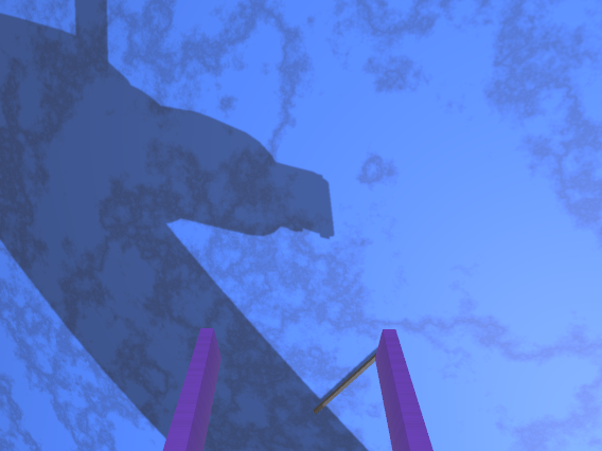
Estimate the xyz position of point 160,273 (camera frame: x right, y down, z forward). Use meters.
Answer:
(-0.102, 0.035, 0.245)

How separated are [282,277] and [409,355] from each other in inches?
3.50

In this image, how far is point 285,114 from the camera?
198 millimetres

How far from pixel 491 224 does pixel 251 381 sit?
0.600 feet

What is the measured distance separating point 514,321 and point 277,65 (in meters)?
0.19

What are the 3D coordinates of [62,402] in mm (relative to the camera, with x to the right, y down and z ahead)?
(-217, 161, 303)

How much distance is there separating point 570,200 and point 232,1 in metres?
0.21

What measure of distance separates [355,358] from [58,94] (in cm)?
27.4

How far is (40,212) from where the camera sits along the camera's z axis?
0.27 meters

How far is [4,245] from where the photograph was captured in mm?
288

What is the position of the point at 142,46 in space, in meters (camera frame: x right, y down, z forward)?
(-0.101, -0.114, 0.217)

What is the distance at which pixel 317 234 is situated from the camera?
0.20 m

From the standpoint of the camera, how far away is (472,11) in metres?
0.16

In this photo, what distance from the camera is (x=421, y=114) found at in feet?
0.58

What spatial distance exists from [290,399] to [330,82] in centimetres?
20.4

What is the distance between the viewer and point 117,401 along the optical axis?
0.28 m

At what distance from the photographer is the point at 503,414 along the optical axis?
192 mm

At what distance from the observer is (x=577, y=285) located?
0.562 ft
